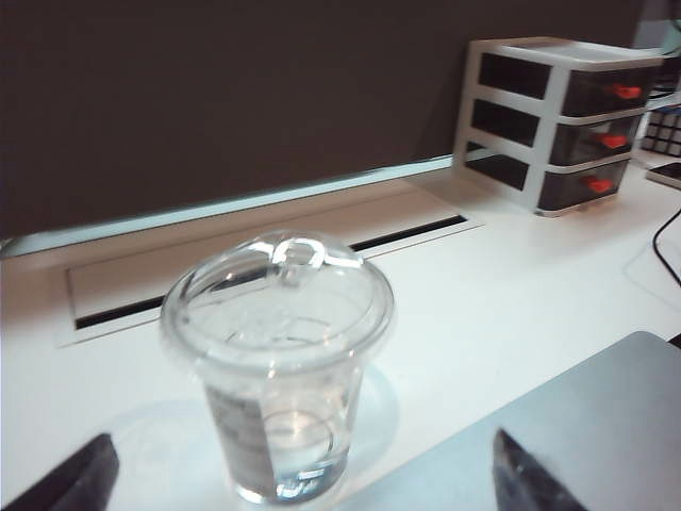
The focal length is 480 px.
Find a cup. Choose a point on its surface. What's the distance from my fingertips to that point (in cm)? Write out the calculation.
Where the fingertips would meet: at (302, 450), depth ≈ 9.5 cm
Cup: at (280, 362), depth ≈ 17.4 cm
Ahead = object depth - fingertip depth = 17.4 - 9.5 = 7.9 cm
Right of the fingertips ≈ -1.6 cm
Down from the fingertips ≈ 0.0 cm
Total distance = √(ahead² + right² + down²) = √(7.9² + (-1.6)² + 0.0²) = 8.1 cm
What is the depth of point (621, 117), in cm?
49.8
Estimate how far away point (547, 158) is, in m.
0.49
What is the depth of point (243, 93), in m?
0.45
